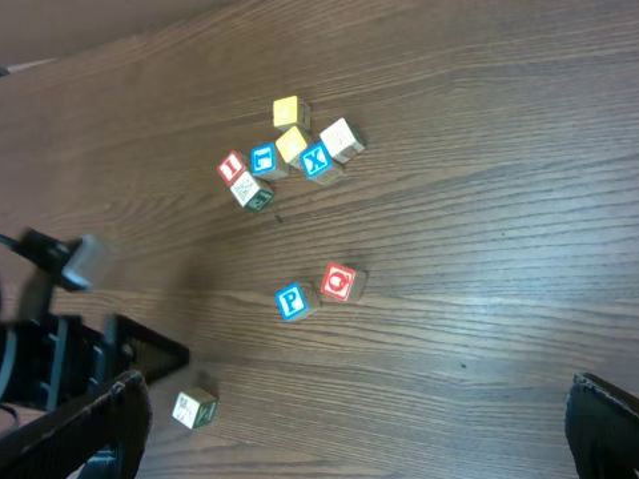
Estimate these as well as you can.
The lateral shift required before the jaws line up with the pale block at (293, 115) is 7 centimeters left.
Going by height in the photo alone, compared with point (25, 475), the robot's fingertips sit higher.
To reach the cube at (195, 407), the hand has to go left.
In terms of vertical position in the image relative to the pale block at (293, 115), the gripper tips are further down.
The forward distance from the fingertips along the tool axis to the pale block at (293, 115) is 40 centimeters.
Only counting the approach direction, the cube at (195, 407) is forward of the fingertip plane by 27 centimeters.
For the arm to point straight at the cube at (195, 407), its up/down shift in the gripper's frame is 29 centimeters down.
